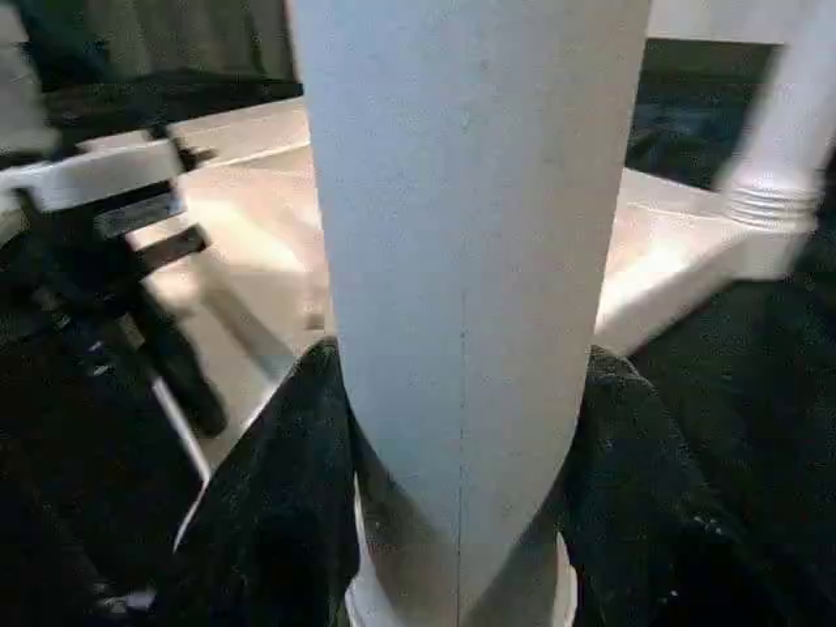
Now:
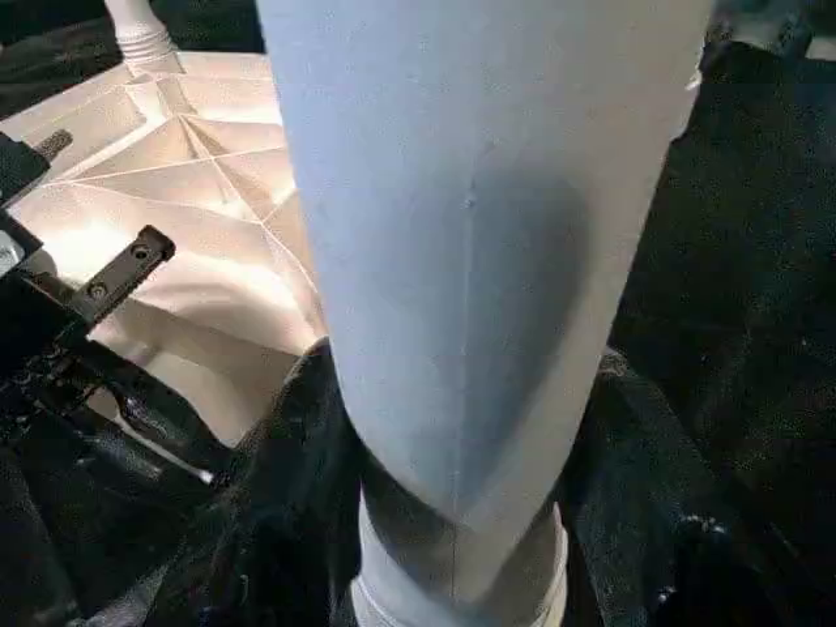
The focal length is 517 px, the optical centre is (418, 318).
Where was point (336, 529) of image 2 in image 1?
on the gripper
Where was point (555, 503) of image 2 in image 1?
on the gripper
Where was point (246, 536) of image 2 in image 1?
on the gripper
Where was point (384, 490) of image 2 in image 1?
on the gripper
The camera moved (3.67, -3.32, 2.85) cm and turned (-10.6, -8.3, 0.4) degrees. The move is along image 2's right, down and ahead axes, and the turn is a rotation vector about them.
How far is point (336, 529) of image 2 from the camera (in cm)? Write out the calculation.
Match in image 1: it moves with the camera, so can't triangulate
Depth by eye ≈ 6.7 cm
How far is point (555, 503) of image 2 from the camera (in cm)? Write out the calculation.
Match in image 1: it moves with the camera, so can't triangulate
Depth by eye ≈ 8.3 cm
